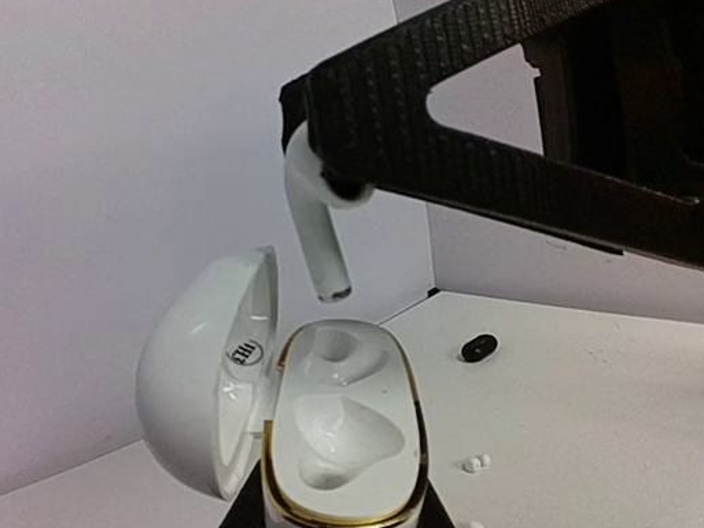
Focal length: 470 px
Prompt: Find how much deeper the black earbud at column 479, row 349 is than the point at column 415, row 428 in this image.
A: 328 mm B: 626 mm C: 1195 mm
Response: B

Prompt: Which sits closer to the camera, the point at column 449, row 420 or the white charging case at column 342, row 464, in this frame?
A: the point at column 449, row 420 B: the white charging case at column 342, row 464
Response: B

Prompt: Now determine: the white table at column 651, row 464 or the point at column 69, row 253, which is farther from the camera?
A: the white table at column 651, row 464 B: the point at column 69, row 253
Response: B

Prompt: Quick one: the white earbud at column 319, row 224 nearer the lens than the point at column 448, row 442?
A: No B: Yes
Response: B

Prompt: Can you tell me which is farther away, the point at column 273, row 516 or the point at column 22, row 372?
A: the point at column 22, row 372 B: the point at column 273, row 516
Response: A

